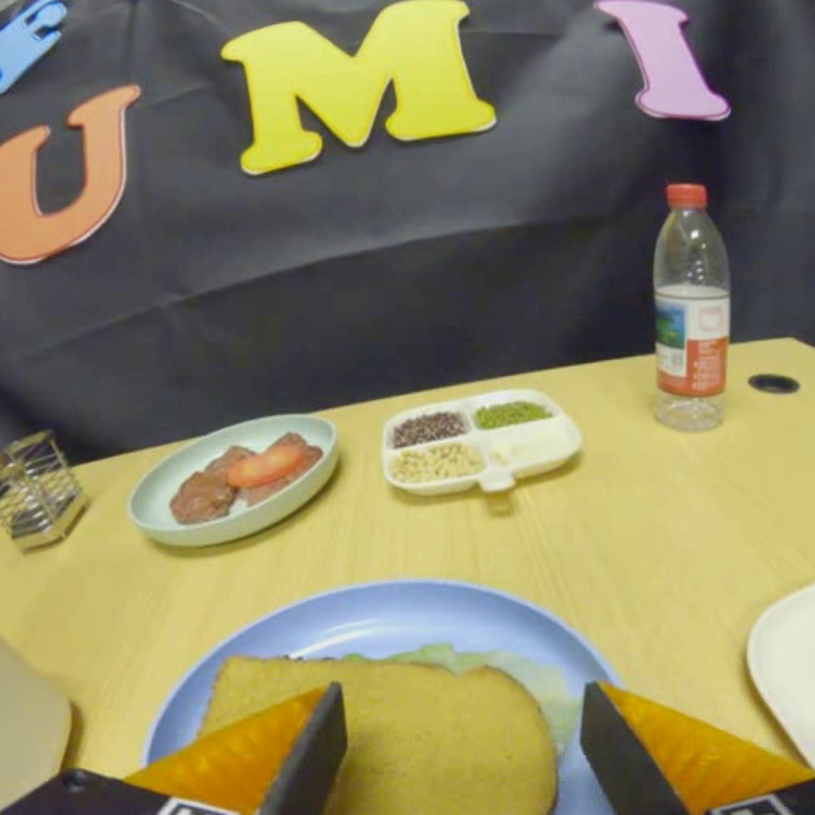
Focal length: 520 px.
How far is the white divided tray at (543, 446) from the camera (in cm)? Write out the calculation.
Real size ≈ 16.7 cm
Opposite edges: (382, 461), (578, 429)
Size in the image = √((578 - 382)² + (461 - 429)²) = 199 px
Distance = focal length × real size / size in the image = 520 × 16.7 / 199 = 43.6 cm
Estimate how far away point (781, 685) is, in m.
0.178
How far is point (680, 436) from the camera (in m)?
0.426
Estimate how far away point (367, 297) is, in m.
0.659
